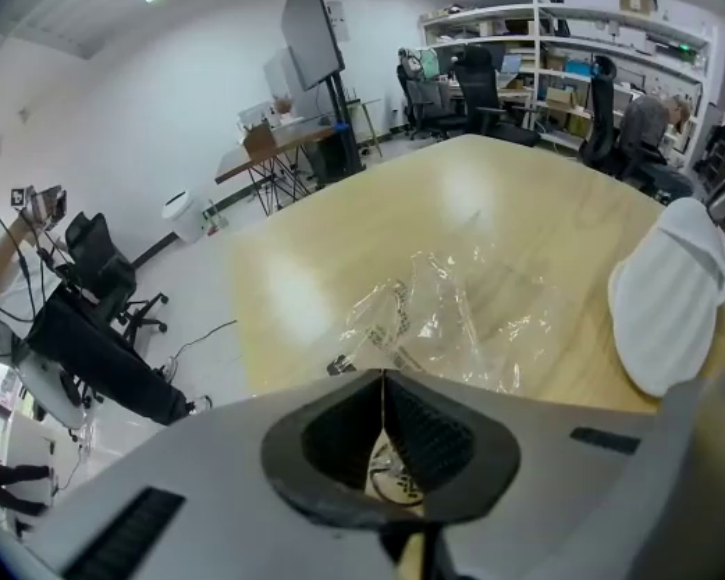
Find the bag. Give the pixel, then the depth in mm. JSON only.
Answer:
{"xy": [450, 317], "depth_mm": 152}

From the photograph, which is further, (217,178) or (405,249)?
(217,178)

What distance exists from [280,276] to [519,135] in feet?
6.599

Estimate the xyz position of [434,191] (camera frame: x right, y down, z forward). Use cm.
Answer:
(10.2, -14.1, 26.8)

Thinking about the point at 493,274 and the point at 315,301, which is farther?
the point at 315,301

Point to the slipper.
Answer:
(670, 296)

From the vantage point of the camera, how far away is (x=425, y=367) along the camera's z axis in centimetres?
13.5

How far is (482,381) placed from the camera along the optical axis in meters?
0.118

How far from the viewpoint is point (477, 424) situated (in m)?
0.064

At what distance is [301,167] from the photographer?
2616 mm

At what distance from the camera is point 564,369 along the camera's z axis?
0.336 ft

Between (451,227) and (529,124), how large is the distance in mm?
3432

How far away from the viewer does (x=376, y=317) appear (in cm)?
16.9

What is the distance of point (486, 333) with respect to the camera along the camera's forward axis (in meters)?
0.136

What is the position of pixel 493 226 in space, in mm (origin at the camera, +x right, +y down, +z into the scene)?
(144, -69, 199)

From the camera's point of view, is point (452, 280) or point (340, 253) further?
point (340, 253)

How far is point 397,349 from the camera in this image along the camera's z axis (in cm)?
14.8

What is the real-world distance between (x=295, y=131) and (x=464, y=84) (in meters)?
1.338

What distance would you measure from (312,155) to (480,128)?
1.799m
